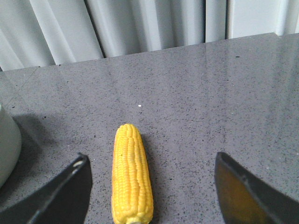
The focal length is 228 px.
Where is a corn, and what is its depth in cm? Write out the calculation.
Location: (132, 179)
Endpoints: (111, 173), (149, 173)
Size in the image = 149 - 111 = 38 px
Actual size ≈ 4.9 cm
Distance = focal length × actual size / size in the image = 228 × 4.9 / 38 = 29.4 cm
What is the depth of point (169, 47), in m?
0.684
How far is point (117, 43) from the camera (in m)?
0.660
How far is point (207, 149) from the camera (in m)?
0.354
